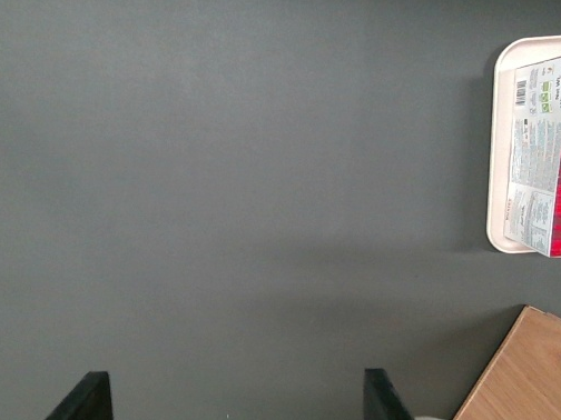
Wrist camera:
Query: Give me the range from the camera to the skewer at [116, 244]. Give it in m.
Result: no skewer visible
Query: What's the distance to the tray at [495, 185] from the camera position (m)?
Result: 0.565 m
Query: Tell me the distance from the camera to the spot at pixel [295, 59]. Give it in m.
Result: 0.539 m
